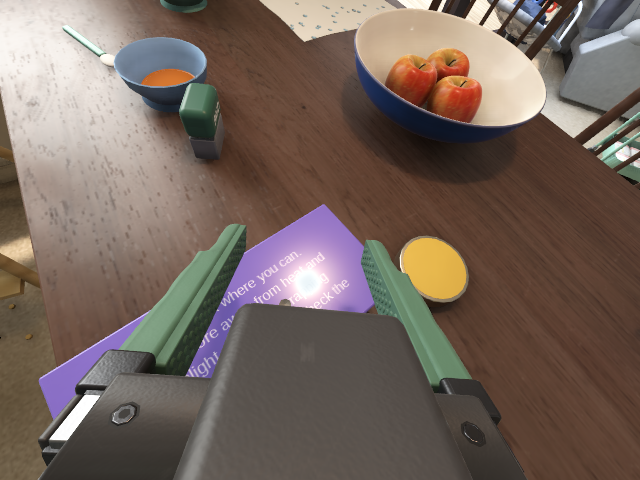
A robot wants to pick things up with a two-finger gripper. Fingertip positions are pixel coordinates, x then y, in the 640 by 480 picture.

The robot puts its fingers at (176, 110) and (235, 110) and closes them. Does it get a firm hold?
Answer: Yes

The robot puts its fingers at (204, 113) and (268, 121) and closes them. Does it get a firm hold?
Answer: No

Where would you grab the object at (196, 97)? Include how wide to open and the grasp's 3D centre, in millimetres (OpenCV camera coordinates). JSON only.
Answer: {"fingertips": [[172, 120], [235, 120]], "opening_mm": 75, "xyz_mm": [-146, -151, 342]}

